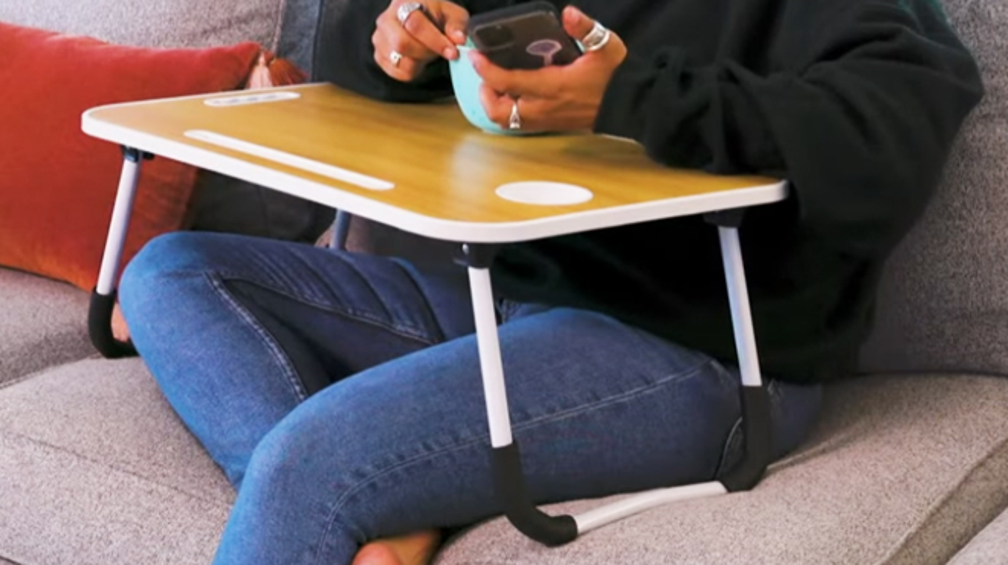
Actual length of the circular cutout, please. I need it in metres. Approximately 0.09m.
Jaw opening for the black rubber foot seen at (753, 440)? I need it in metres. About 0.03m across.
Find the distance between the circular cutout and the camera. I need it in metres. Estimated at 1.92m.
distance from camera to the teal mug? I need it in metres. Around 2.19m.
